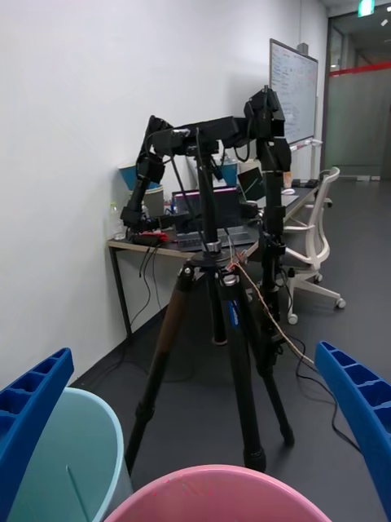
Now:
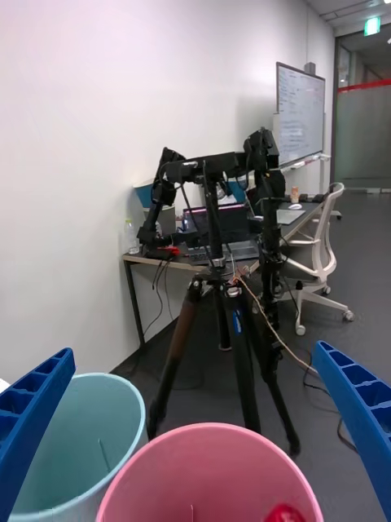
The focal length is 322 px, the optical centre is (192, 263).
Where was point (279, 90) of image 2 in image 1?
[272, 70]
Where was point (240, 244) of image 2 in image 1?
[232, 229]
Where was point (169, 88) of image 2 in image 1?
[156, 62]
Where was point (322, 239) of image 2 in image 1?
[316, 225]
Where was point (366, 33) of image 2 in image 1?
[360, 14]
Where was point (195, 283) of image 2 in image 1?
[187, 270]
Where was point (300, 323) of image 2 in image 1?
[293, 312]
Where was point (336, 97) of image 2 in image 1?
[328, 81]
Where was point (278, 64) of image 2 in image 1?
[271, 40]
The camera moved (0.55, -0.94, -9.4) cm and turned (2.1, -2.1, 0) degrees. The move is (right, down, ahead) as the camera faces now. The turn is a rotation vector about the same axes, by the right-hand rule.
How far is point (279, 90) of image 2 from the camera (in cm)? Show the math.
Same point in image 1: (272, 70)
Lens distortion: small
Corrected for the turn = (272, 70) rotated by (-2.1, 2.1, 0) degrees = (283, 84)
Parallax in y = 84 - 90 = -6 px, too small to triangulate
Depth by eye ≈ 283.8 cm
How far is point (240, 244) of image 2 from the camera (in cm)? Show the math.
Same point in image 1: (232, 229)
Lens distortion: small
Corrected for the turn = (232, 229) rotated by (-2.1, 2.1, 0) degrees = (244, 241)
Parallax in x = 244 - 240 = 4 px, too small to triangulate
Depth by eye ≈ 182.7 cm
